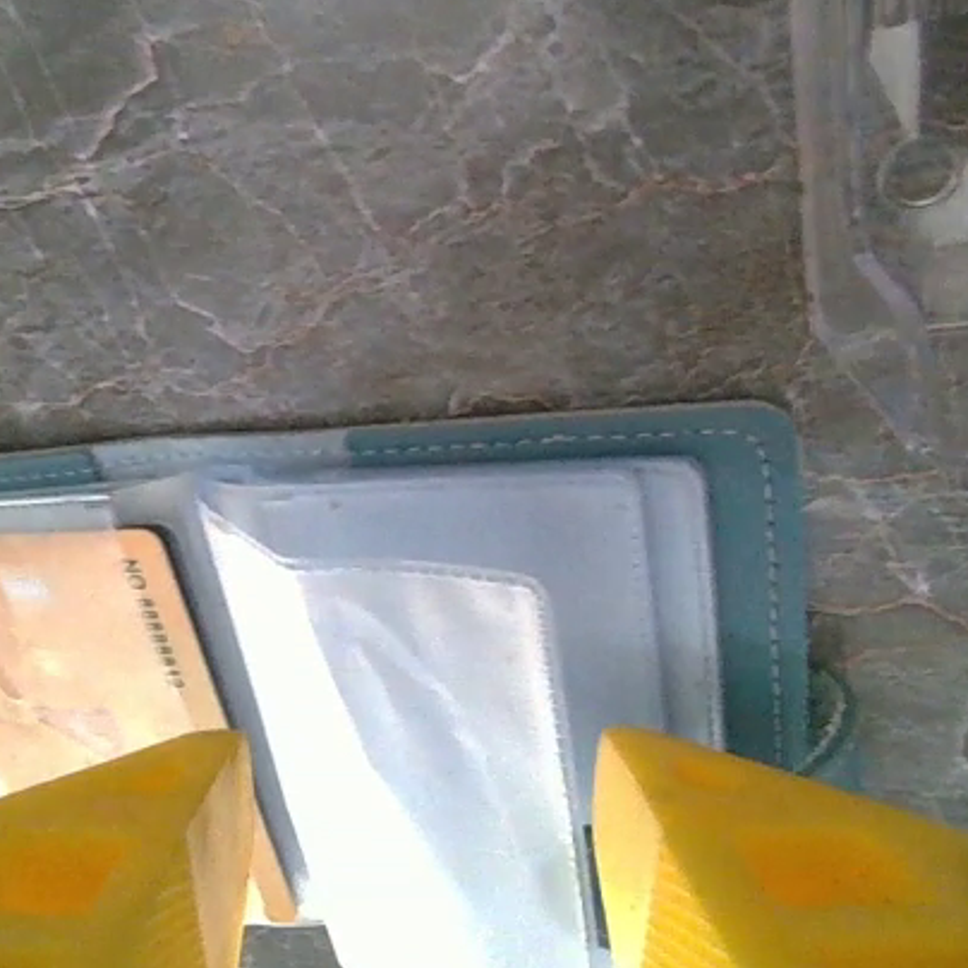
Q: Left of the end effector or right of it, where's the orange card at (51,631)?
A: left
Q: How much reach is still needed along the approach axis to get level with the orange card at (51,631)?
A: 5.2 centimetres
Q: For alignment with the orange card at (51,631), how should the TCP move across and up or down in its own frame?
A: left 6.0 centimetres; down 2.5 centimetres
